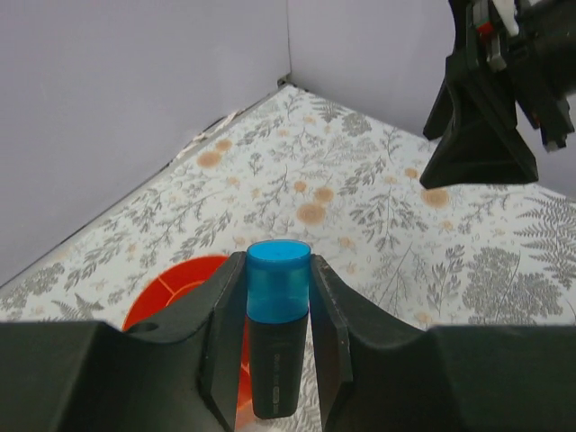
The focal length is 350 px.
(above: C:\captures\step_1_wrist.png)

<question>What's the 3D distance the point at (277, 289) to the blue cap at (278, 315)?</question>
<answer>0.012 meters</answer>
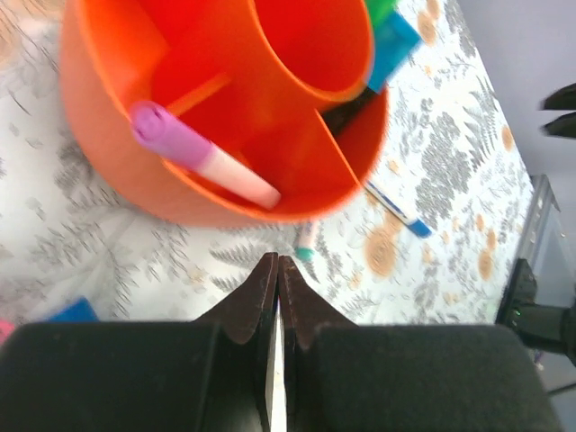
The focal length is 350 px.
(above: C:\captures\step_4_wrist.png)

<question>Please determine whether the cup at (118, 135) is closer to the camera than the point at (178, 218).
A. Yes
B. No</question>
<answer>A. Yes</answer>
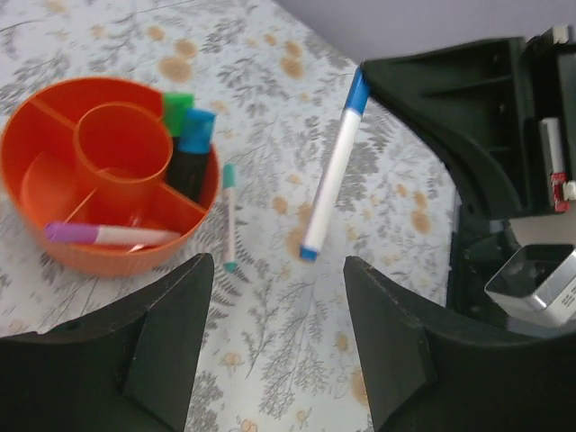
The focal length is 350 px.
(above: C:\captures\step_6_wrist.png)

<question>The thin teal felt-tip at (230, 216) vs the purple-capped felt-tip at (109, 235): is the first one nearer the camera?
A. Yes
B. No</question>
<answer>B. No</answer>
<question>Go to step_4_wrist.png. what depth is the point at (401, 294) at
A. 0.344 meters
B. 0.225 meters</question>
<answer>A. 0.344 meters</answer>
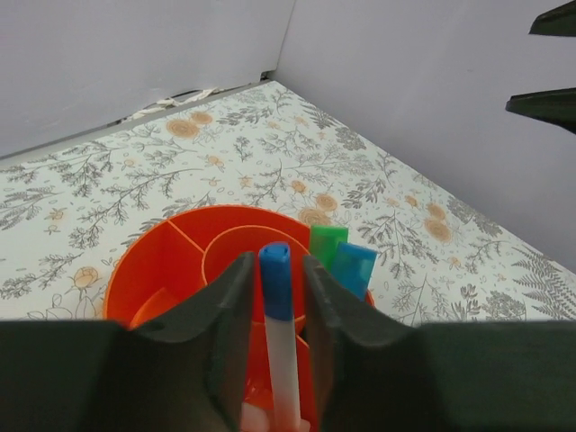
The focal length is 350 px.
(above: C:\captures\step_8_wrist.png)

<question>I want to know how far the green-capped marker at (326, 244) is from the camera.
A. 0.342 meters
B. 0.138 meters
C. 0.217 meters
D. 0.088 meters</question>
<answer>C. 0.217 meters</answer>
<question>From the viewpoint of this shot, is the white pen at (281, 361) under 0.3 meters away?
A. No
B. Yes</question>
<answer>B. Yes</answer>
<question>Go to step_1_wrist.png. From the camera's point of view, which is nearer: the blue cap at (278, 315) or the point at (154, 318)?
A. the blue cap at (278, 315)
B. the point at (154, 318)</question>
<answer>B. the point at (154, 318)</answer>
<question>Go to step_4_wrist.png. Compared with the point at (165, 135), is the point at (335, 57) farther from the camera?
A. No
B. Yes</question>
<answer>B. Yes</answer>
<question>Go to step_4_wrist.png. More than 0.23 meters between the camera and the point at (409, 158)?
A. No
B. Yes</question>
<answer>B. Yes</answer>
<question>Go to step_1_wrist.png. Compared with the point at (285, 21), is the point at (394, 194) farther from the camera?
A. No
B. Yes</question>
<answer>A. No</answer>
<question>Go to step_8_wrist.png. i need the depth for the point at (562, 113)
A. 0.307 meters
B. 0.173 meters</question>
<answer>B. 0.173 meters</answer>
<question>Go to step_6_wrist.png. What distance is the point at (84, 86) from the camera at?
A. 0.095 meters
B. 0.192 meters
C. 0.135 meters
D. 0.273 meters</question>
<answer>D. 0.273 meters</answer>
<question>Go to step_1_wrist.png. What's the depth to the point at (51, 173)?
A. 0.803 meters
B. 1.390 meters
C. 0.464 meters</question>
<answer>C. 0.464 meters</answer>
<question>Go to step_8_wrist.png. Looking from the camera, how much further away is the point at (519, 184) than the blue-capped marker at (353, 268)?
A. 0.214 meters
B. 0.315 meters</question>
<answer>B. 0.315 meters</answer>
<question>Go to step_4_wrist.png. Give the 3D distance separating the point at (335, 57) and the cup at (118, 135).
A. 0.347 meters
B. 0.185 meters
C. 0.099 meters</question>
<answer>C. 0.099 meters</answer>
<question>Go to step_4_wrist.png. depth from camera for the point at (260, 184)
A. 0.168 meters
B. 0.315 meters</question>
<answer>A. 0.168 meters</answer>
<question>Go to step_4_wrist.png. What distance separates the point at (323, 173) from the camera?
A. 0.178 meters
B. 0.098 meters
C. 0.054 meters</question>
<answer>A. 0.178 meters</answer>
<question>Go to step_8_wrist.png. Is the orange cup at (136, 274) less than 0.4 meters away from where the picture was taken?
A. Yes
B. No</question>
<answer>A. Yes</answer>
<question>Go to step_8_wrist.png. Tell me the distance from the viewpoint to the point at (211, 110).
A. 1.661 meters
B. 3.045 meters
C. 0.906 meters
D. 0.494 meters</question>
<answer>D. 0.494 meters</answer>
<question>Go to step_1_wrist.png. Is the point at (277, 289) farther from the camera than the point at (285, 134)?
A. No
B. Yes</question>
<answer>A. No</answer>
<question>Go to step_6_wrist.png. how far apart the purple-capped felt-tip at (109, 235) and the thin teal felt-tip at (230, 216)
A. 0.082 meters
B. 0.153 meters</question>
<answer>B. 0.153 meters</answer>
